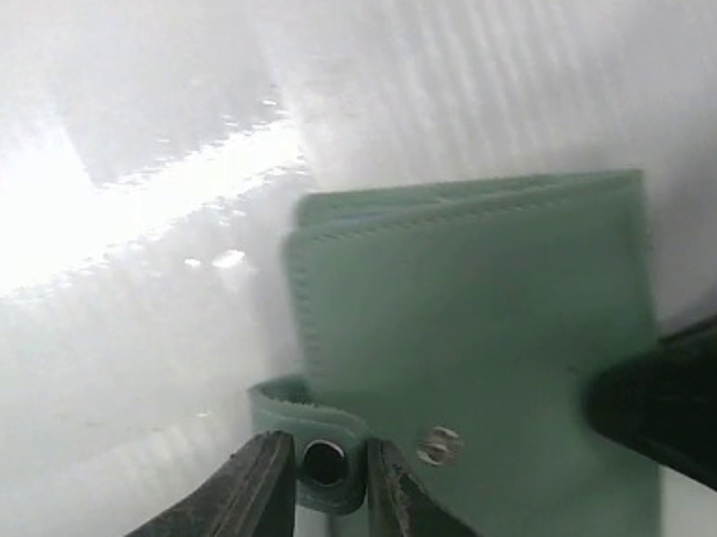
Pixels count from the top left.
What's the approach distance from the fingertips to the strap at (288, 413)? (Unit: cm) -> 0.7
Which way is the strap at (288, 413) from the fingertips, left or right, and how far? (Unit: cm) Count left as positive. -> +0.8
